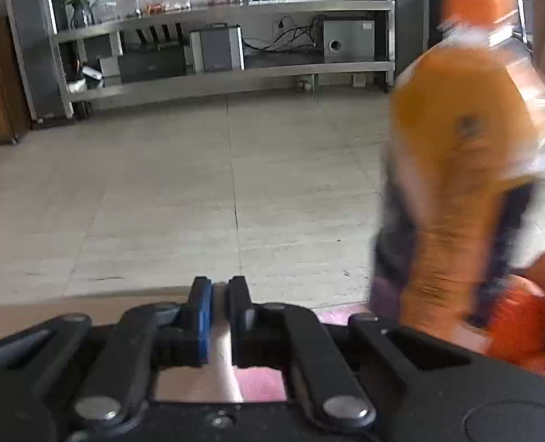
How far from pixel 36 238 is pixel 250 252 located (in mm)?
672

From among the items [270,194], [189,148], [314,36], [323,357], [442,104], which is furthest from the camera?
[314,36]

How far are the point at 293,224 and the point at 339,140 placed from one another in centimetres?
61.5

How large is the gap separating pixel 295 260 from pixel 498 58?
918 mm

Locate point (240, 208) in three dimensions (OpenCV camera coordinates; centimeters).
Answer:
(-9.8, -3.8, 127.7)

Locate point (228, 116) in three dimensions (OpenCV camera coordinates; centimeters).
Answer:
(-20.5, -49.2, 193.8)

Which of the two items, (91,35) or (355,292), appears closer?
(355,292)

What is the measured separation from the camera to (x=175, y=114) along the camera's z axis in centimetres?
202.1

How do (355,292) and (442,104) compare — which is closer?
(442,104)

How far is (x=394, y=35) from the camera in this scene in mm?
1902

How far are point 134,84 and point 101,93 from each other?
181mm

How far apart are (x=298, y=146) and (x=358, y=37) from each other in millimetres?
780

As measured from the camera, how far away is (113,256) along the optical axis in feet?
3.57

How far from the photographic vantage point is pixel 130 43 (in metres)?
1.95

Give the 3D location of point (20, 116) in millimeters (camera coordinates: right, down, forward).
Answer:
(-1298, -529, 1857)

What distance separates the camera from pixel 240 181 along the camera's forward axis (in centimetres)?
142.0

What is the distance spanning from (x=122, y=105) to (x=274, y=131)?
924 mm

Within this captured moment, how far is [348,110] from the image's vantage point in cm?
194.3

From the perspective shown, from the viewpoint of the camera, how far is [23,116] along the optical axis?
1891 millimetres

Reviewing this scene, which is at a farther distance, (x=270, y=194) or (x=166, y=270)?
(x=270, y=194)

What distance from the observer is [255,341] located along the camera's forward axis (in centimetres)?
9.4

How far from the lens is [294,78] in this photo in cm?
218.5

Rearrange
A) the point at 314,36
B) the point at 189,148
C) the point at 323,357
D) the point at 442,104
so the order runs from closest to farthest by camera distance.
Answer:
the point at 323,357 → the point at 442,104 → the point at 189,148 → the point at 314,36
